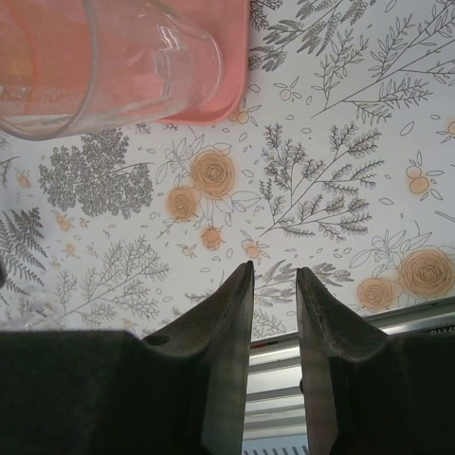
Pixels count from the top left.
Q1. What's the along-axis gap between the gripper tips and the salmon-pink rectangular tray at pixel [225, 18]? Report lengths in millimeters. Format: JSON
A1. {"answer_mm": 196}

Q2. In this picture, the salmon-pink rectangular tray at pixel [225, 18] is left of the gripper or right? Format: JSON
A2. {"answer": "left"}

